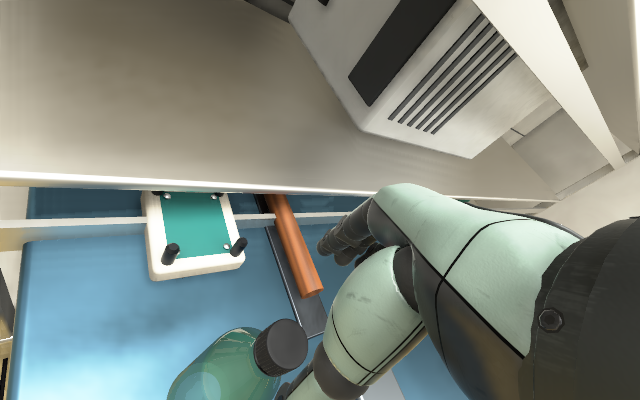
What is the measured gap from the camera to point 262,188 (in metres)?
0.41

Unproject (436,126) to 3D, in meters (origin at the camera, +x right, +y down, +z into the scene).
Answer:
(0.318, -0.201, 0.769)

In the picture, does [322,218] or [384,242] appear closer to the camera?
[384,242]

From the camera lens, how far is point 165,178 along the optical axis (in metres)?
0.33

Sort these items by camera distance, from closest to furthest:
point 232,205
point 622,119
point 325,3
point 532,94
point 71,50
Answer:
point 71,50, point 232,205, point 325,3, point 532,94, point 622,119

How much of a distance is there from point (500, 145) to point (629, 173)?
1201 mm

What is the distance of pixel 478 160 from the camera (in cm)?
126.3

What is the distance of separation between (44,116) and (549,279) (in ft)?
1.39

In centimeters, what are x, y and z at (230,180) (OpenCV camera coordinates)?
(-12.1, -2.6, 38.2)

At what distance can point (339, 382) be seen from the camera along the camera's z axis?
0.10 meters

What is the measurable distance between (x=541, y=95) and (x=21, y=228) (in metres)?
1.19

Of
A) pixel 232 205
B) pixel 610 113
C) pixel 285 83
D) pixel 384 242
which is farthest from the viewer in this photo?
pixel 610 113

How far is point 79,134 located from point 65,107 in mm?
42

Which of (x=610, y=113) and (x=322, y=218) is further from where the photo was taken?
(x=610, y=113)

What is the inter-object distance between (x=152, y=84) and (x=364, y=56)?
17.21 inches

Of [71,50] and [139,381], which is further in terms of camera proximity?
[71,50]

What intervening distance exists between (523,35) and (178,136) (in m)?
0.47

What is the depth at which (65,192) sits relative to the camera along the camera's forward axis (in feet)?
1.23

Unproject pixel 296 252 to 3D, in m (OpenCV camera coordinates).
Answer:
(-0.040, 0.088, 0.474)

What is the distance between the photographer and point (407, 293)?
8.2 cm

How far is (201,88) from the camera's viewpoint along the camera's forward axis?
0.47 m

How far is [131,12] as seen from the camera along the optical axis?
492 millimetres

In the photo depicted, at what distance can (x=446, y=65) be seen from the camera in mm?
583
